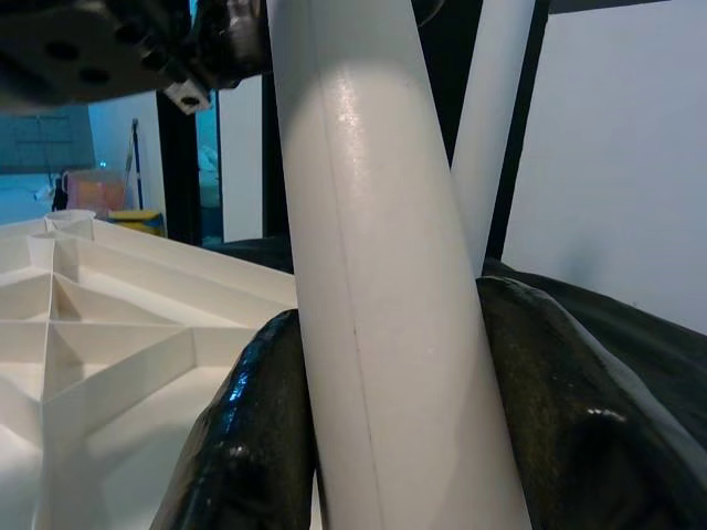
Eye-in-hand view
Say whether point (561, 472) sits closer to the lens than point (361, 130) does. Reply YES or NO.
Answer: YES
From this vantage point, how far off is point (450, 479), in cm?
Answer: approx. 6.6 cm
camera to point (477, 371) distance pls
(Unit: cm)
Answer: approx. 7.3 cm
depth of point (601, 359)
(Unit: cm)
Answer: approx. 6.3 cm
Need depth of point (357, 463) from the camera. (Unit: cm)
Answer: approx. 7.0 cm
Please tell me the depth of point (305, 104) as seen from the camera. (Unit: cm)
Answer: approx. 8.4 cm
